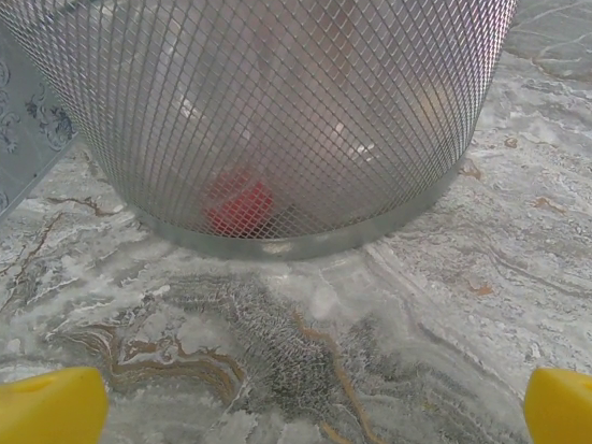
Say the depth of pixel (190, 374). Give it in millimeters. 162 mm
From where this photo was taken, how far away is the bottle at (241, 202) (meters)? 0.17 m
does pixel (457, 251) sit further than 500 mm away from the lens no
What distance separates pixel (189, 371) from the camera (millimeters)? 163 mm
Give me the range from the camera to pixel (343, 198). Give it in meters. 0.18 m
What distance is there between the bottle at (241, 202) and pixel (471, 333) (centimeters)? 10 cm
